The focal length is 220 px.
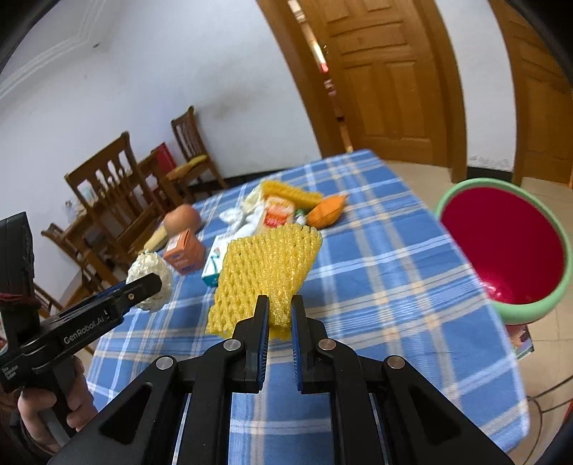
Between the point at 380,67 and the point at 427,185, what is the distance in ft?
2.739

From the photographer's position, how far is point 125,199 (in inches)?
36.34

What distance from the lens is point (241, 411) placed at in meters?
0.147

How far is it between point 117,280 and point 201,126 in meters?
1.451

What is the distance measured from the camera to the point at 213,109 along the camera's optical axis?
1513 mm

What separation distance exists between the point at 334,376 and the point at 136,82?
2.735 metres

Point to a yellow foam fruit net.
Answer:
(265, 264)

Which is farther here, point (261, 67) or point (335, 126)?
point (335, 126)

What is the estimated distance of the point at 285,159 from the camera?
5.309ft

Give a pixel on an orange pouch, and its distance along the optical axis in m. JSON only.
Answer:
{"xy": [326, 211], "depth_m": 0.272}

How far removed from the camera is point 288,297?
127mm

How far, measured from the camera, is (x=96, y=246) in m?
1.425

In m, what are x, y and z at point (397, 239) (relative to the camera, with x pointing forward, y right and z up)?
(0.227, 0.132, 0.006)

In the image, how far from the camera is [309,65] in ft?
3.419

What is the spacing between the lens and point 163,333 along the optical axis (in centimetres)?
24.7

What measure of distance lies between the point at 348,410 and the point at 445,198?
33.6cm

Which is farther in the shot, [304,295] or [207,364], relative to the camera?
[304,295]

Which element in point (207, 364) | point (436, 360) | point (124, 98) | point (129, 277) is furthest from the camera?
point (124, 98)

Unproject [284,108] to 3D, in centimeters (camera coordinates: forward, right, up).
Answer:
(128.5, 1.7, 91.0)
